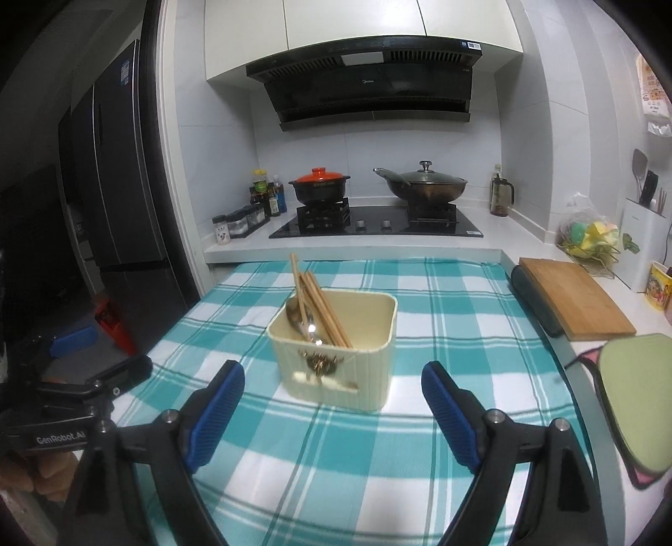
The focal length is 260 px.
Between the spot at x=524, y=213 and the spot at x=528, y=250, the one closer to the camera is the spot at x=528, y=250.
The image puts the spot at x=161, y=369 at a depth of 44cm.
The spot at x=410, y=391 has a depth from the camera of 36cm.
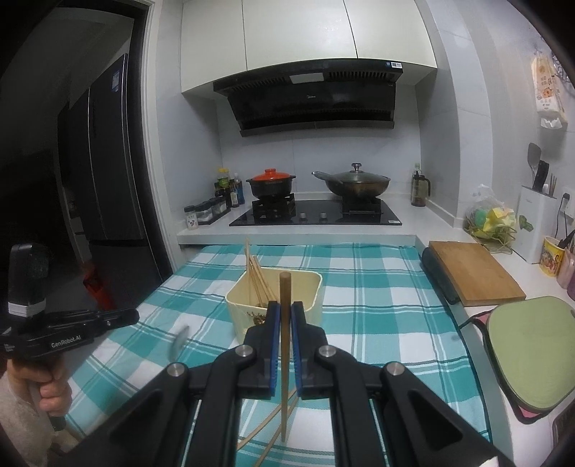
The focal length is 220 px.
Between the spot at x=157, y=235 and the spot at x=438, y=232, the one closer to the camera is the spot at x=438, y=232.
The image puts the spot at x=469, y=227 at a depth of 66cm.
The spot at x=338, y=64 has a depth from the camera of 68cm.
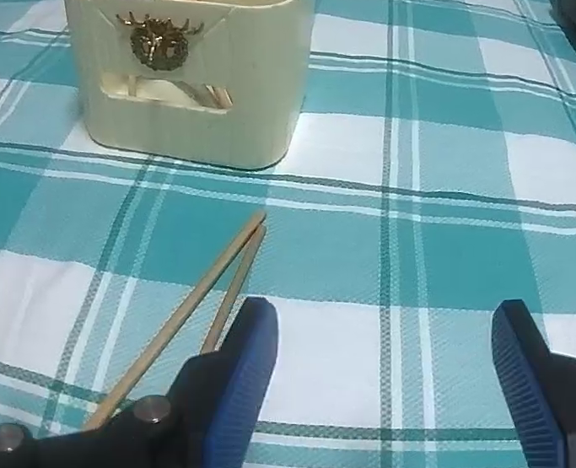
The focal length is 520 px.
Between the spot at x=486, y=97 and the spot at x=156, y=70, the one closer to the camera is the spot at x=156, y=70.
The image puts the spot at x=221, y=441 at a depth of 8cm.
The spot at x=512, y=146 has a depth from the camera of 39cm.
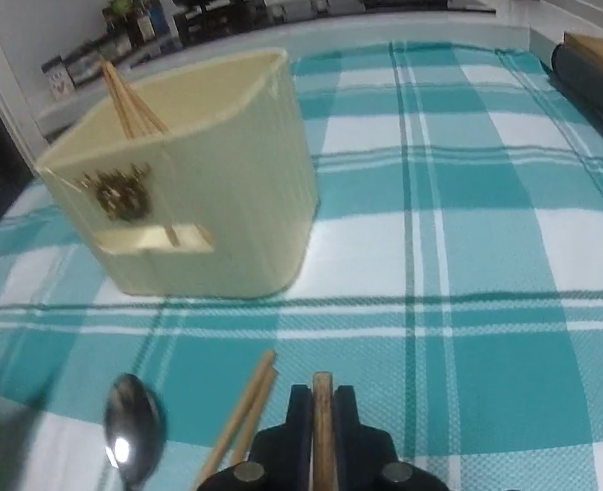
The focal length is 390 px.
Between the spot at x=183, y=332 and the spot at x=524, y=350, the one closer to the camera is the spot at x=524, y=350.
The image puts the spot at x=68, y=281 at a depth of 31cm.
The spot at x=161, y=22 has a depth from the camera of 103cm.
